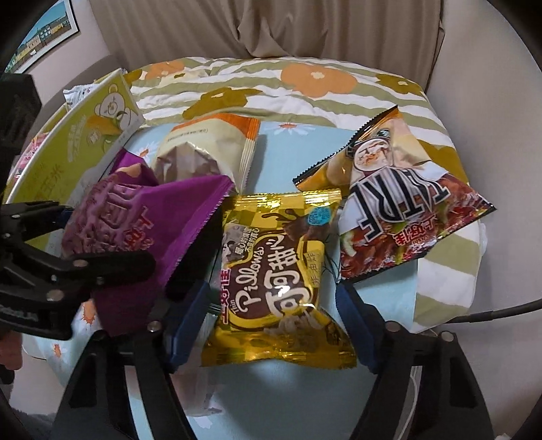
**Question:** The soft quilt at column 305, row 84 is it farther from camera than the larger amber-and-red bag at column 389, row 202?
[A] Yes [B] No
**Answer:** A

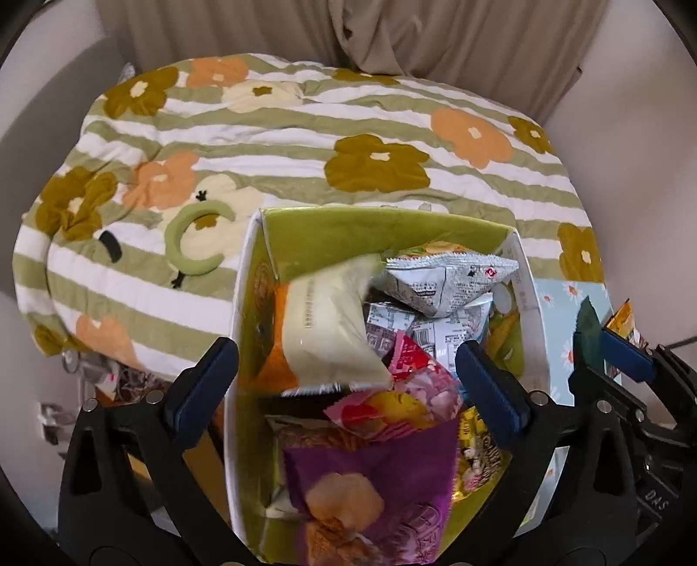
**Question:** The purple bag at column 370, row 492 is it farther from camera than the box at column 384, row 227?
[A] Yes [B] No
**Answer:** B

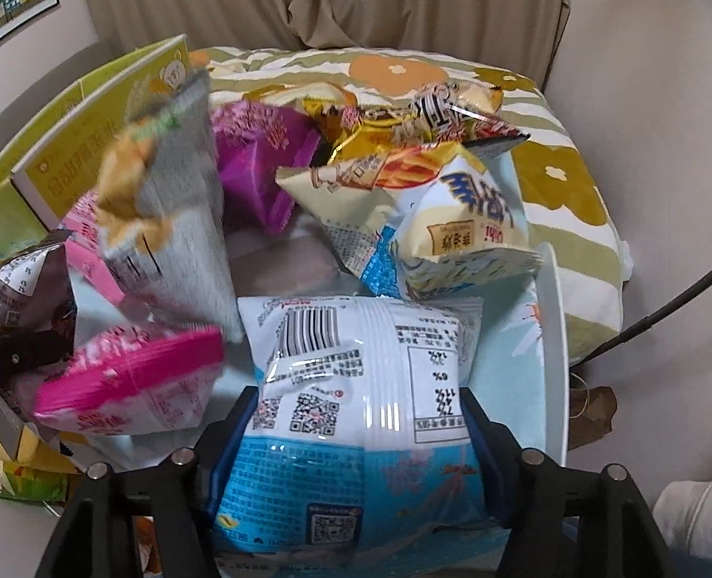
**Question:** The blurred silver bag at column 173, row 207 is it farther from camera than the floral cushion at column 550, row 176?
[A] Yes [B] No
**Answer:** B

